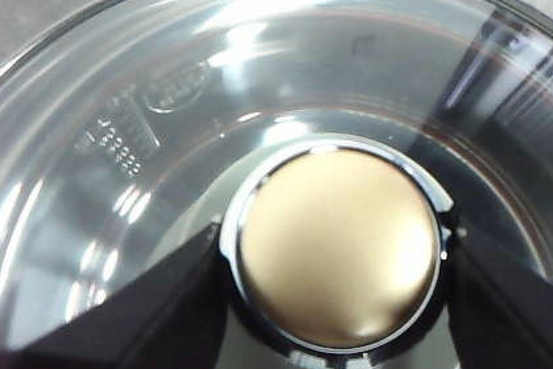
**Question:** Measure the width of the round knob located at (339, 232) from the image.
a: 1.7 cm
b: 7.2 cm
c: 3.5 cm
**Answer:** c

